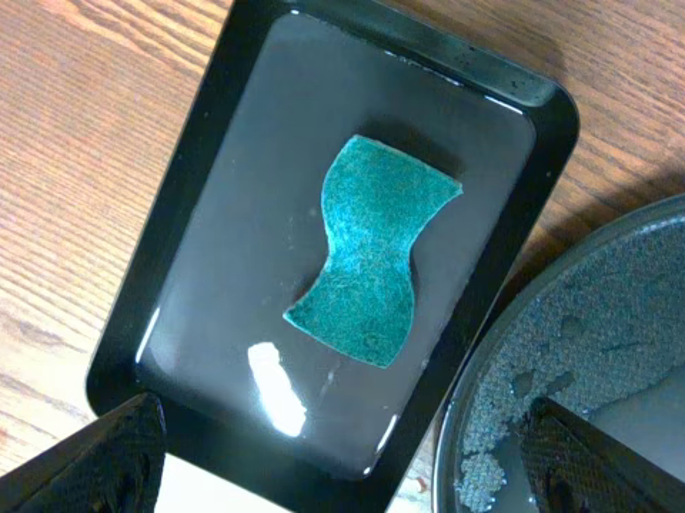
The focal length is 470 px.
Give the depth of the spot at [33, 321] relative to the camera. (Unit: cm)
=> 30.3
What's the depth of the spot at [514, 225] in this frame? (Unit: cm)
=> 26.9
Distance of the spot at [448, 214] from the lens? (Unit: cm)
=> 27.7
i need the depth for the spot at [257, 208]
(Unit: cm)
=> 28.4
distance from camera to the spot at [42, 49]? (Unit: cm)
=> 28.2
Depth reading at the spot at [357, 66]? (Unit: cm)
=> 27.1
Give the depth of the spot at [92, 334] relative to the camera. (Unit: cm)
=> 30.2
